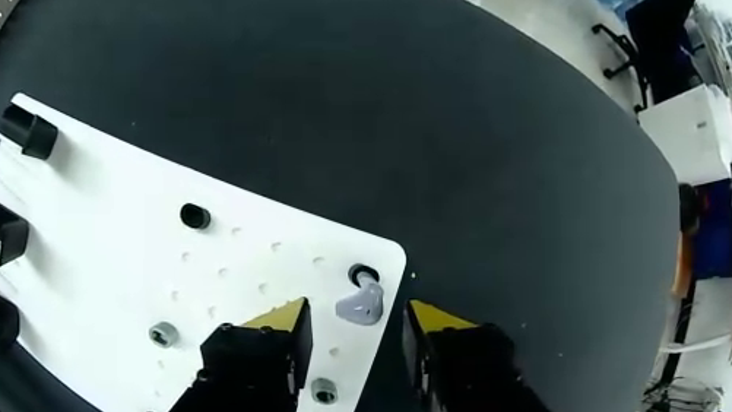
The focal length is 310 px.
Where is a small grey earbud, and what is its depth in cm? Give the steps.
Position in the image: (361, 303)
Endpoints: (351, 293), (380, 316)
Size in the image = sqrt((380 - 351)^2 + (316 - 293)^2) = 37 px
True size: about 1.3 cm
Distance = focal length * true size / size in the image = 310 * 1.3 / 37 = 10.9 cm
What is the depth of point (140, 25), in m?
0.145
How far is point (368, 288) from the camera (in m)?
0.109
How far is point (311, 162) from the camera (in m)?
0.152
